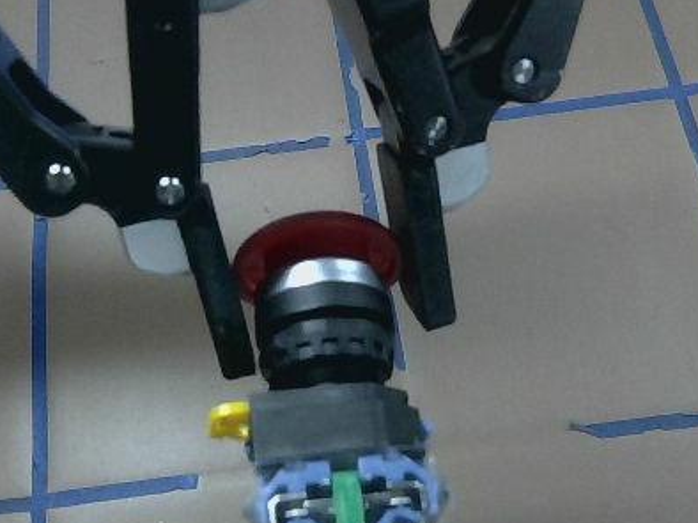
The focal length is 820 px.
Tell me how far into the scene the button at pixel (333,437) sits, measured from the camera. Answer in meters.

about 0.141 meters

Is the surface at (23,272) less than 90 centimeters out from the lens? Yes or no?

yes

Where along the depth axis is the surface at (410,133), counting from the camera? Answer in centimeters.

about 16.0 centimeters

